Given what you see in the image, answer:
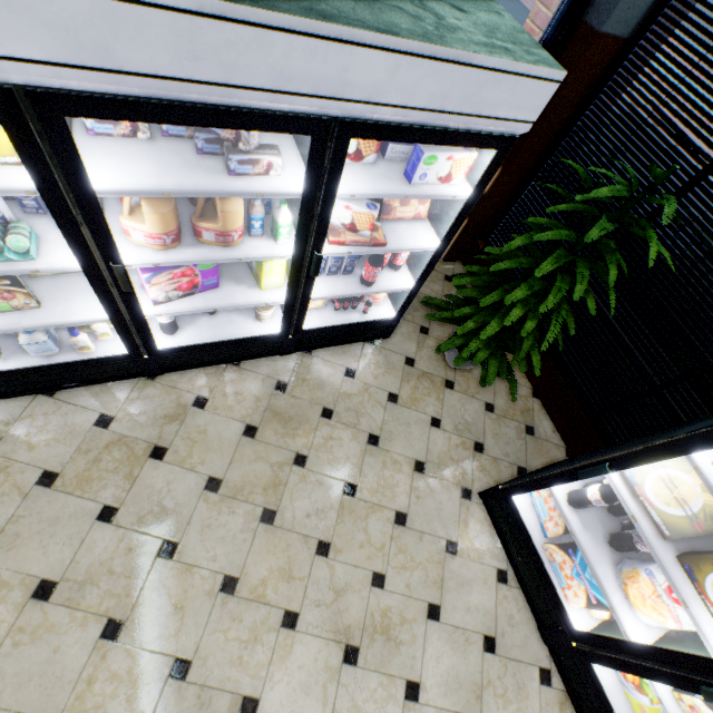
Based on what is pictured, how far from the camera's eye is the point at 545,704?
2385mm

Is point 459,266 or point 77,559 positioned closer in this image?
point 77,559

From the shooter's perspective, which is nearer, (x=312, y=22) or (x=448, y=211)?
(x=312, y=22)

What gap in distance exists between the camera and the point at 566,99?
9.23 ft

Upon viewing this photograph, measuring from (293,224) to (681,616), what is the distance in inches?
123

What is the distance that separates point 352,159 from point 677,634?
10.6 ft

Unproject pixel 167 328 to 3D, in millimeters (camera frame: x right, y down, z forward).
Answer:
(-1329, -200, 2510)

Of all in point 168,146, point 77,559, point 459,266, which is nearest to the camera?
point 168,146

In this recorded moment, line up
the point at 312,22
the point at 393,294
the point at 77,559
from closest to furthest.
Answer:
the point at 312,22
the point at 77,559
the point at 393,294

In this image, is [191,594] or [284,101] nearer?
[284,101]

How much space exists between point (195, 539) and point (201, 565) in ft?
0.51

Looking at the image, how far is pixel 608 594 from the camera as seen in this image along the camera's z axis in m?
2.10

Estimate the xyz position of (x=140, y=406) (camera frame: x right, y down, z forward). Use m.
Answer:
(-1.58, 0.36, 2.61)

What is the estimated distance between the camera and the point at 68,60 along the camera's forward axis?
40.8 inches

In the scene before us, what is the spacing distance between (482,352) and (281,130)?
2.11 metres

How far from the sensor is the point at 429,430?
3.14 meters

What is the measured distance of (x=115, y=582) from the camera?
2.11 meters

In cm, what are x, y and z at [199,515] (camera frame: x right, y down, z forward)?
(-105, 106, 238)

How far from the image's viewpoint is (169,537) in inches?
89.7

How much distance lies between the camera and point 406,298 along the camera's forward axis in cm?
293

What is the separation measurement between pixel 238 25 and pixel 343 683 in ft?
10.5

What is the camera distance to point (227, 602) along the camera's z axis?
2.20 metres

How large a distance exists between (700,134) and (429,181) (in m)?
1.67
